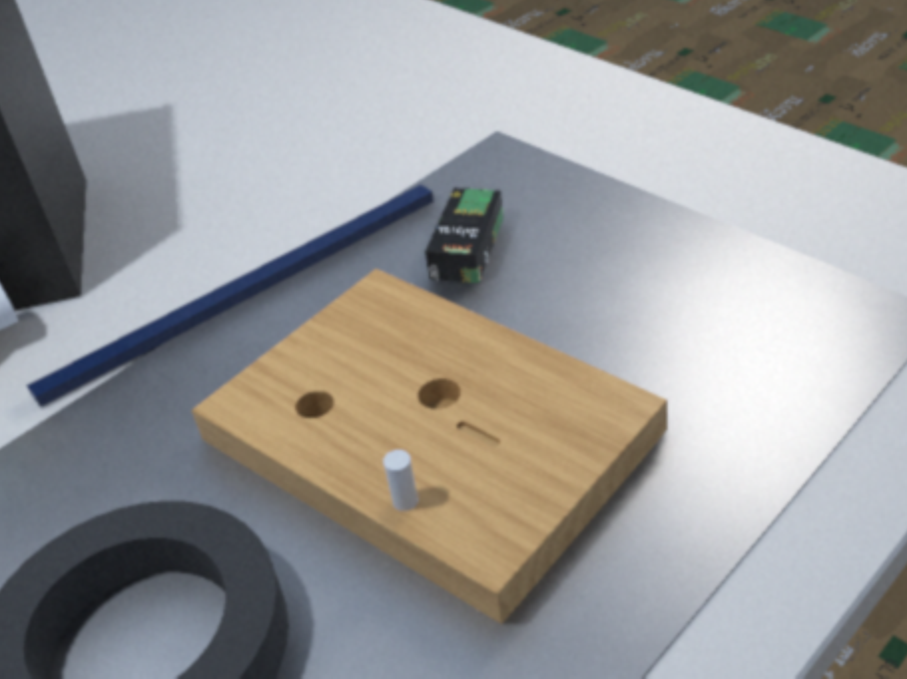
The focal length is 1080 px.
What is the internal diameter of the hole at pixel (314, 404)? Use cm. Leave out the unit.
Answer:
1.8
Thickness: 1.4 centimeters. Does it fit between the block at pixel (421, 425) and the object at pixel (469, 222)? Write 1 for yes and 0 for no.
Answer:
1
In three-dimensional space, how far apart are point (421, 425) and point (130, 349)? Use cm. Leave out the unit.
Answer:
17.9
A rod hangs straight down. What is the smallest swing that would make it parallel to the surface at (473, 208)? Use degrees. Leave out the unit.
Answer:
90
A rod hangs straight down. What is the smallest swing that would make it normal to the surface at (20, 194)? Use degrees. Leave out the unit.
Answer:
90
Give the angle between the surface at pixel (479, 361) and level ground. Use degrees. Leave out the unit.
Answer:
0
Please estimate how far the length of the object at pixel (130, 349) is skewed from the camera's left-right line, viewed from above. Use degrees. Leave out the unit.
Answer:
38
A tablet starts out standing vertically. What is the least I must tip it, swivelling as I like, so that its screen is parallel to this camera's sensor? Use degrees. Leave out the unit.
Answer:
41
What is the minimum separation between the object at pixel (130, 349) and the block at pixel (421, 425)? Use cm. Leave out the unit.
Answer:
5.3
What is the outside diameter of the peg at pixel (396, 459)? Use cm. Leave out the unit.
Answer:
1.1
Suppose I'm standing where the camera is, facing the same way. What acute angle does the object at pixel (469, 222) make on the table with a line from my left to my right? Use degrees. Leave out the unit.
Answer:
75
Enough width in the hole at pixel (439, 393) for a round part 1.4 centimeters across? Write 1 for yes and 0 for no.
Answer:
1
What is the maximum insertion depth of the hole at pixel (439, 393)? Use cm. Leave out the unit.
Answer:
1.4
